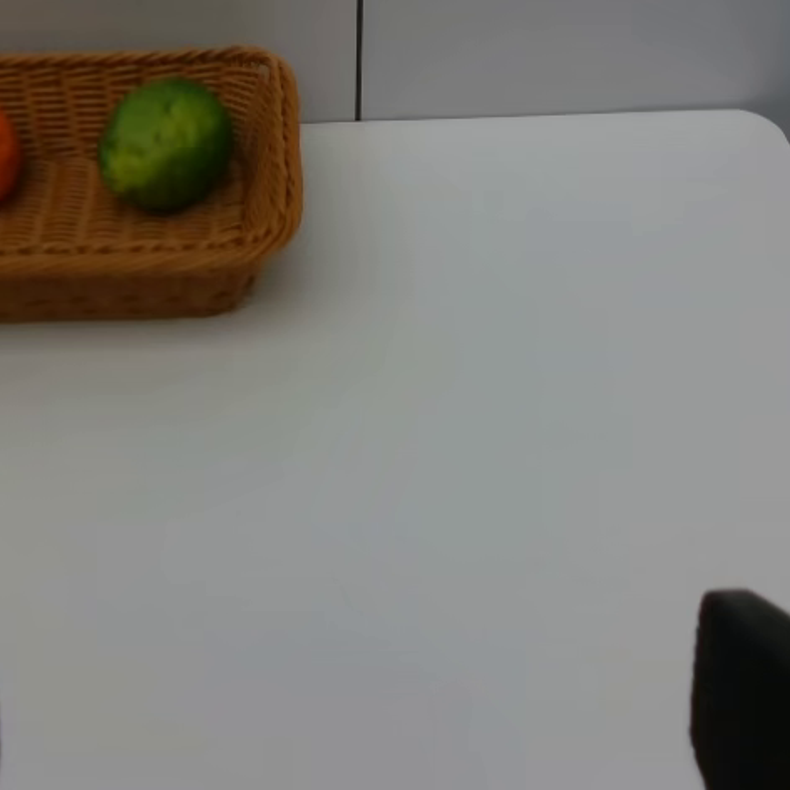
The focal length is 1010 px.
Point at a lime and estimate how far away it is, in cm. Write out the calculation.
Pixel: (168, 138)
Endpoints: (137, 205), (198, 84)
Apparent size = sqrt((198 - 137)**2 + (205 - 84)**2) = 136 px
Real size ~ 7.9 cm
Depth = focal length * real size / apparent size = 1010 * 7.9 / 136 = 58.7 cm
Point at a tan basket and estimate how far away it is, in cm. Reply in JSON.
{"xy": [64, 253], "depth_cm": 49.1}
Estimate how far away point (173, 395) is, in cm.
51.4
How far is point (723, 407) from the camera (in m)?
0.503
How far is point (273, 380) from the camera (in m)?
0.521
